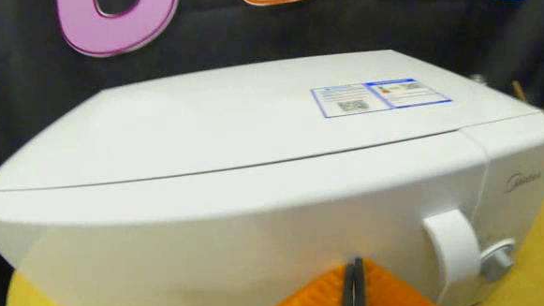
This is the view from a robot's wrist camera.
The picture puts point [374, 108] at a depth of 161 mm.
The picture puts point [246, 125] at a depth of 165 mm.
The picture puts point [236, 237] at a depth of 116 mm.
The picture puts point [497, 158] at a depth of 106 mm.
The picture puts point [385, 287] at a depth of 106 mm.
